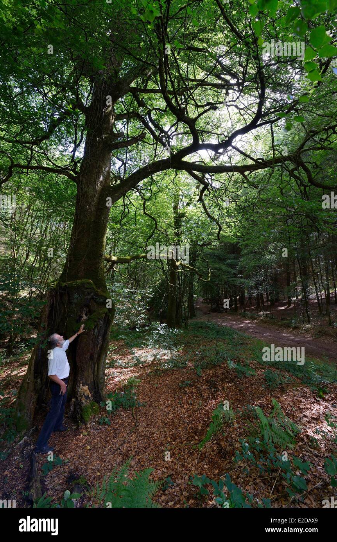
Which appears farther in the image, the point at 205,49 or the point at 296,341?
the point at 296,341

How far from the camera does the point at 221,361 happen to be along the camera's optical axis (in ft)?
21.1

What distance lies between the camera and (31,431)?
3577 millimetres

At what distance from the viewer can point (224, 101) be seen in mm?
3641

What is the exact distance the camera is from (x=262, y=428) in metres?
3.32

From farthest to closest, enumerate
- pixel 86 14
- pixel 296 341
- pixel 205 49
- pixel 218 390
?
pixel 296 341 → pixel 218 390 → pixel 205 49 → pixel 86 14

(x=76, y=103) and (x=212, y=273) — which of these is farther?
(x=212, y=273)

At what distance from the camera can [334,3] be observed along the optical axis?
121 centimetres

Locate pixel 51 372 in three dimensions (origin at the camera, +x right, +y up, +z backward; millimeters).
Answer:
(-1995, -1730, -3508)

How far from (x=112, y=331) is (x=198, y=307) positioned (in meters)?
21.0

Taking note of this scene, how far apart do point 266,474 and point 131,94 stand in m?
8.29

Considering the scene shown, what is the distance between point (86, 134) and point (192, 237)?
738 cm

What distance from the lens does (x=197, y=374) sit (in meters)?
6.01

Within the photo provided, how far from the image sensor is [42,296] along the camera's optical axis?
4688mm

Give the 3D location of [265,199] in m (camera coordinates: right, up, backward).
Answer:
(2.51, 1.86, -5.34)

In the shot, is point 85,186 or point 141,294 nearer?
point 85,186

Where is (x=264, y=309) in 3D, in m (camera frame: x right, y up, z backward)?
(10.15, -4.06, -21.62)

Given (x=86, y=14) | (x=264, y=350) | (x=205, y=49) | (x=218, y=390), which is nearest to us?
(x=86, y=14)

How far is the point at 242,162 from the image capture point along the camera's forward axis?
270 inches

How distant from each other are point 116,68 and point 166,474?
7799 millimetres

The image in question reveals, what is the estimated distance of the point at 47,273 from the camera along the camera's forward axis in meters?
9.85

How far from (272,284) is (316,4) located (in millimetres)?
21243

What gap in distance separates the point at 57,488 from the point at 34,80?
6.17 m
